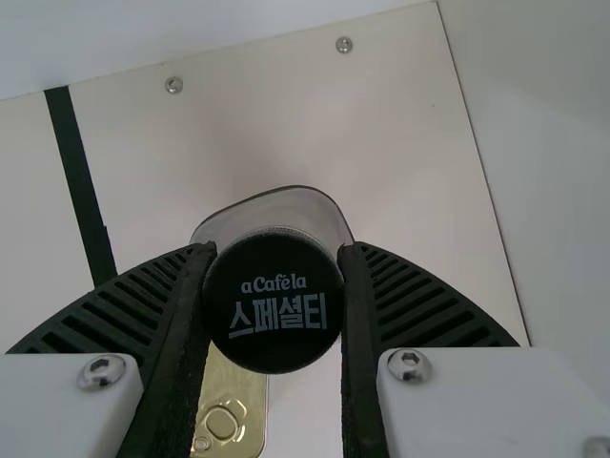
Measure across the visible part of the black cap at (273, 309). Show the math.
Actual size ≈ 3.8 cm
Endpoints: (273, 228), (273, 372)
Size in pixels = 372 - 228 = 144 px
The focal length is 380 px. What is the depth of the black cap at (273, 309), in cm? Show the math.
Depth = focal length · actual size / size in pixels = 380 · 3.8 / 144 = 10.0 cm
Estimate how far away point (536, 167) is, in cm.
25.0
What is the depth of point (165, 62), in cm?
29.3
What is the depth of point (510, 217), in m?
0.289
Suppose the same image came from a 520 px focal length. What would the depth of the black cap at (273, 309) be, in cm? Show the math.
Depth = focal length · actual size / size in pixels = 520 · 3.8 / 144 = 13.7 cm
